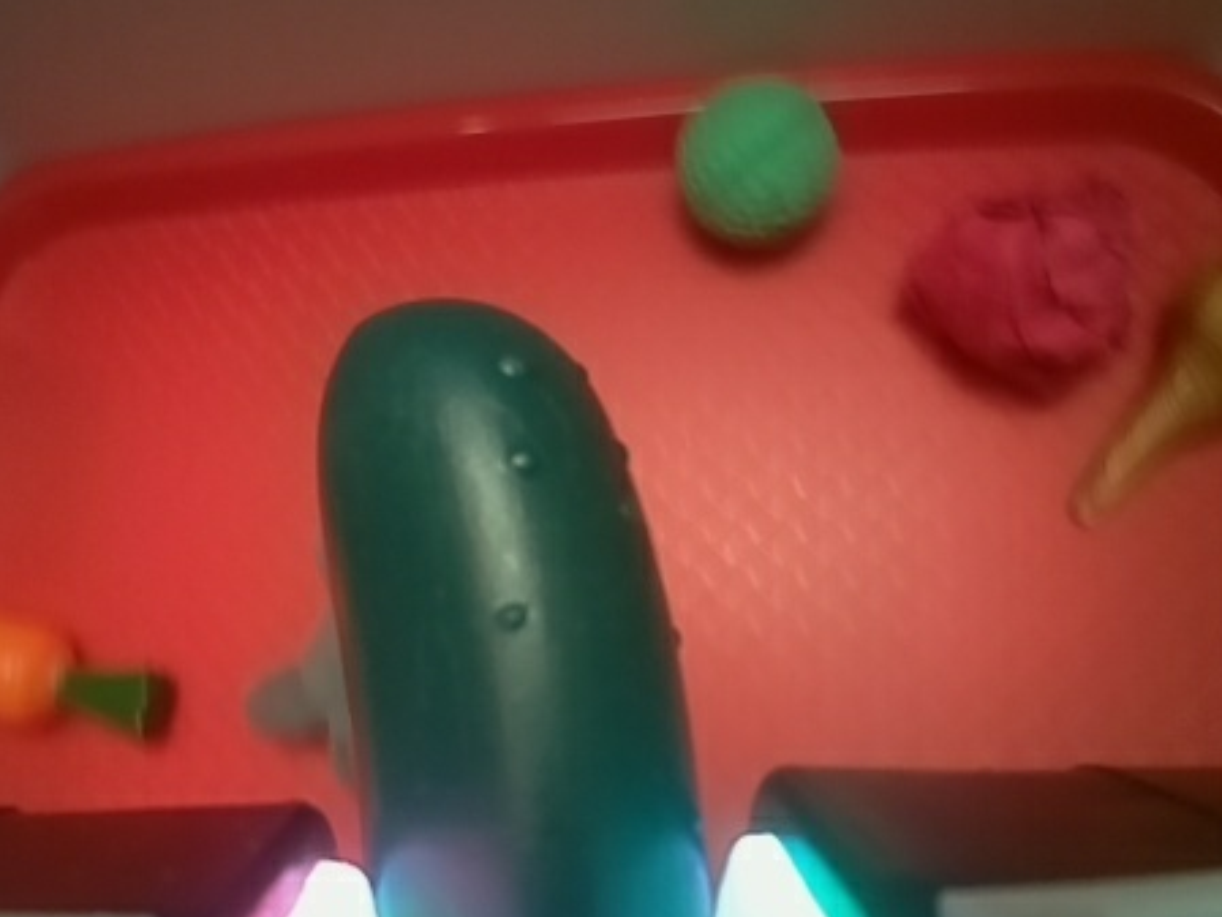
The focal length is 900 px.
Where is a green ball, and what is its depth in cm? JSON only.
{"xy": [757, 156], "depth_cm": 21.0}
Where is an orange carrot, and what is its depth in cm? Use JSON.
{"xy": [1, 668], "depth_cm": 24.5}
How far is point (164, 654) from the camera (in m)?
0.259
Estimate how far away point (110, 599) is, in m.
0.264
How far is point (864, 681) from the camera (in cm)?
21.9
